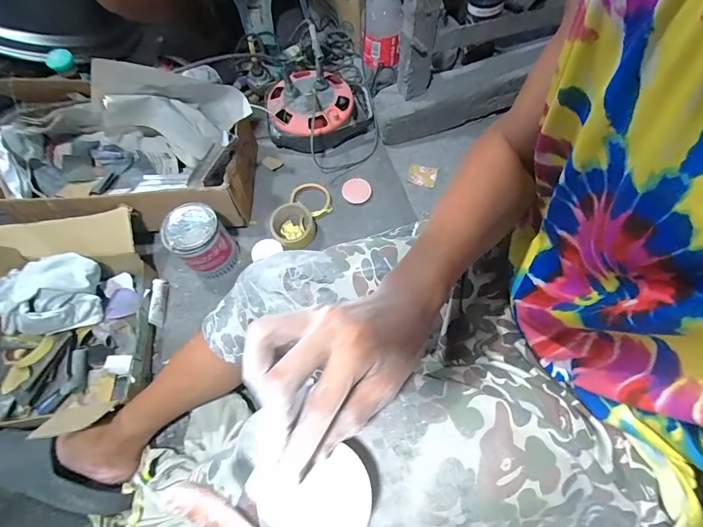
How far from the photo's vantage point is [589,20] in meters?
0.23

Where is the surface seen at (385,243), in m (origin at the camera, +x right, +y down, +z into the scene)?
(0.045, -0.026, 0.477)

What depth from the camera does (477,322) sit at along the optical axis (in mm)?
408

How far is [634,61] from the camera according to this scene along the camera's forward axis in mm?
202

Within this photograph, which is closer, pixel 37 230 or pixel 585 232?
pixel 585 232

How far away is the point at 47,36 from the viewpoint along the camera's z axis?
2.971 ft

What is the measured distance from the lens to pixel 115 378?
2.168 ft

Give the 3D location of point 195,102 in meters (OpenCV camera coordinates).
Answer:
(-0.322, -0.333, 0.760)

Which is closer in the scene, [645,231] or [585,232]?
[645,231]

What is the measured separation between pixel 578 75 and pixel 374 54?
678mm

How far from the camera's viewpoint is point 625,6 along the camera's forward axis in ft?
0.66

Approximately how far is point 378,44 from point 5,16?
84.9 cm

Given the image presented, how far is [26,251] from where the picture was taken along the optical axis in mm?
683

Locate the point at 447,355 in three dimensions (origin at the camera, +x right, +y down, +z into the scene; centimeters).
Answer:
(11.2, 10.7, 42.1)

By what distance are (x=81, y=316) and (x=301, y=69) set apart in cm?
72.7

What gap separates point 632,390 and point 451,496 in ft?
0.49

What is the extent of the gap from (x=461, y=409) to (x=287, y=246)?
56.4cm

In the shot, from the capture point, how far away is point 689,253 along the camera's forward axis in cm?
19.1

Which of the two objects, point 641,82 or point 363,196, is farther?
point 363,196

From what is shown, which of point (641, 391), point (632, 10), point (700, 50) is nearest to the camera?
point (700, 50)

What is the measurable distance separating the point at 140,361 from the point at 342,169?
1.892ft

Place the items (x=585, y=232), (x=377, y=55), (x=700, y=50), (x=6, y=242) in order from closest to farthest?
(x=700, y=50)
(x=585, y=232)
(x=6, y=242)
(x=377, y=55)

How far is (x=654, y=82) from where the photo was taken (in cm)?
19.7
